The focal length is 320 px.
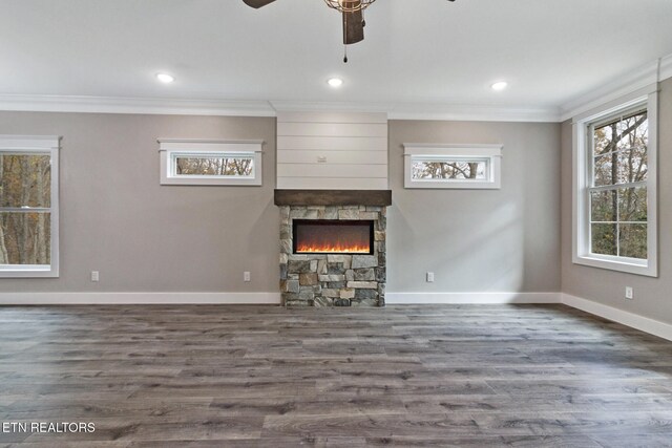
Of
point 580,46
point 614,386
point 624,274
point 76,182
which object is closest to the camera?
point 614,386

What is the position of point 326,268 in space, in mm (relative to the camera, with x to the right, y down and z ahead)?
(-128, 565, 4059)

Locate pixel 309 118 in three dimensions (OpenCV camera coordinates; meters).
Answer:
(-0.35, -1.39, 4.14)

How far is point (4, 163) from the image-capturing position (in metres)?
4.09

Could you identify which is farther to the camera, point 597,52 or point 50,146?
point 50,146

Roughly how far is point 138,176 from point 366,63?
3199mm

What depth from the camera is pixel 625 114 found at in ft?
11.7

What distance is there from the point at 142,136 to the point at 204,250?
5.50 feet

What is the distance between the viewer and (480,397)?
1.98 metres

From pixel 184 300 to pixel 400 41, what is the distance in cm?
386

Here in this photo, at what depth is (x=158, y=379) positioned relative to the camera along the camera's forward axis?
7.14 ft

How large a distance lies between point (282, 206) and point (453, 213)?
2265mm

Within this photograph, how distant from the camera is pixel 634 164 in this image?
346 centimetres

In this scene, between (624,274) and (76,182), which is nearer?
(624,274)

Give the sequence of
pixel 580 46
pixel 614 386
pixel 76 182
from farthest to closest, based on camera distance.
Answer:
pixel 76 182, pixel 580 46, pixel 614 386

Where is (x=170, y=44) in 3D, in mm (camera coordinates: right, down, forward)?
(-1447, -1571, 2771)

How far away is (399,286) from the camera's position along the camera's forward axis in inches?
167

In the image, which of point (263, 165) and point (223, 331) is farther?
point (263, 165)

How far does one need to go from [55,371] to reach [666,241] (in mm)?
5299

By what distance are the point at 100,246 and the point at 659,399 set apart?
18.1ft

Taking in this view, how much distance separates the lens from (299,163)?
414 cm

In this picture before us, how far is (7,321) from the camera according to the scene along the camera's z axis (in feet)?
11.1

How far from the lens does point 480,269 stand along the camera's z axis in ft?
14.0
